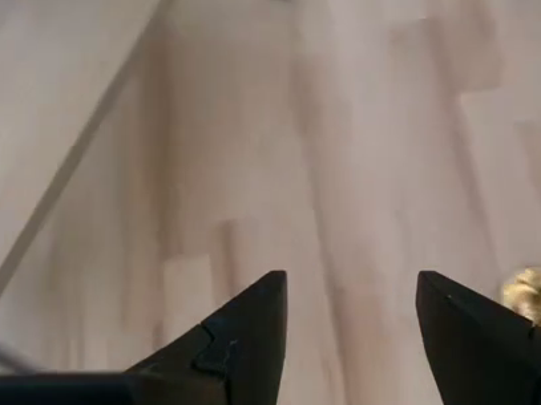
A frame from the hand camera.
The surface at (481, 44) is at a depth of 37.6cm.
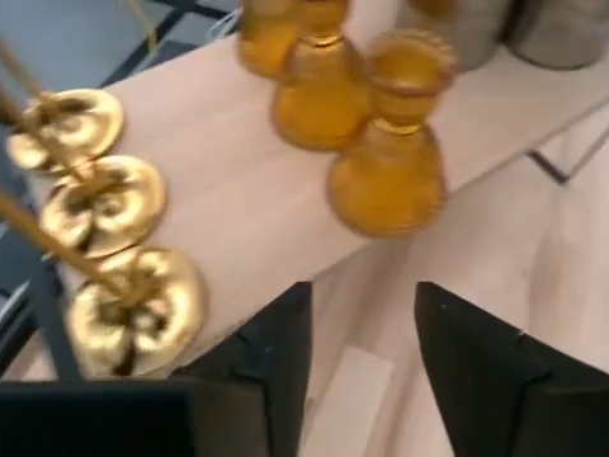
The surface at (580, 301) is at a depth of 34.1cm.
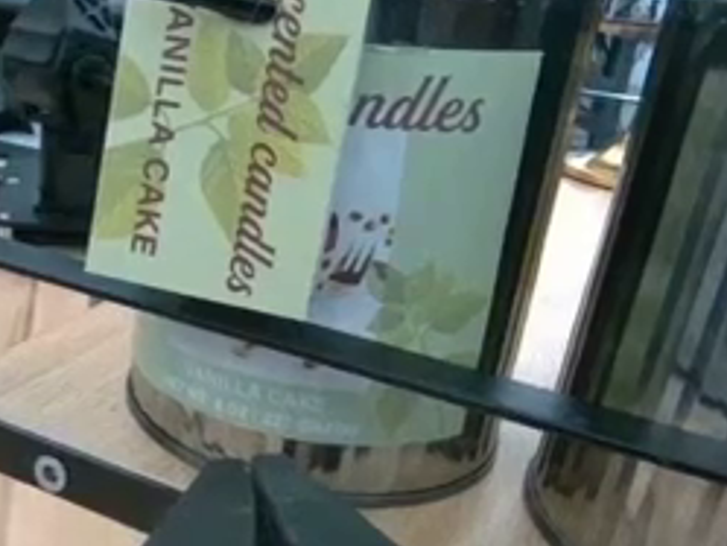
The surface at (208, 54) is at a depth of 13.5cm.
